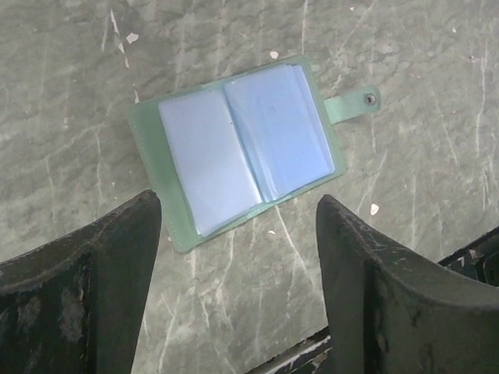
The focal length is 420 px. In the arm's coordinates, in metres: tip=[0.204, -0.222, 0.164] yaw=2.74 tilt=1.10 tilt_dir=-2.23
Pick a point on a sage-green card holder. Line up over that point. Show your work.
Sage-green card holder: at (236, 137)
Going straight down, the gripper lands at: (141, 206)
Error right in the picture ≈ 0.059 m
Error up in the picture ≈ 0.049 m
Picture right, in the arm's axes = (cos(yaw), sin(yaw)) = (cos(2.74), sin(2.74)) = (-0.920, 0.391)
Picture up, in the arm's axes = (-sin(yaw), cos(yaw)) = (-0.391, -0.920)
Move = error right × picture right + error up × picture up = 0.059 × (-0.920, 0.391) + 0.049 × (-0.391, -0.920) = (-0.073, -0.022) m
Goal = tip + move = (0.204, -0.222) + (-0.073, -0.022) = (0.131, -0.244) m
Length of the move = √((-0.073)² + (-0.022)²) = 0.076 m
Lined up before the move (within 0.02 m)? 0.076 ≥ 0.02, so no
